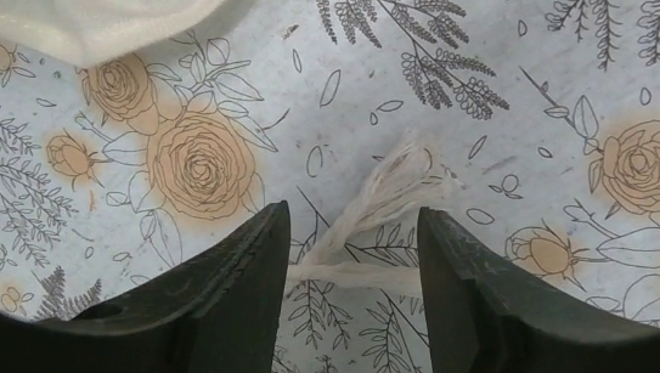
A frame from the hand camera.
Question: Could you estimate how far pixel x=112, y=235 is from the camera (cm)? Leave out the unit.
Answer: 20.9

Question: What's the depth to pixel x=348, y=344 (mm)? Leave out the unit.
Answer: 190

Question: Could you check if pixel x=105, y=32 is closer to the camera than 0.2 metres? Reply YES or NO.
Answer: YES

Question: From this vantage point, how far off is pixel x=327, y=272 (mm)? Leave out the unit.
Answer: 183

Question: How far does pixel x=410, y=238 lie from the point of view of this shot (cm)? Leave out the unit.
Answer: 16.9

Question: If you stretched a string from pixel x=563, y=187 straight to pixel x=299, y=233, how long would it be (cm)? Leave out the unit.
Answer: 8.6

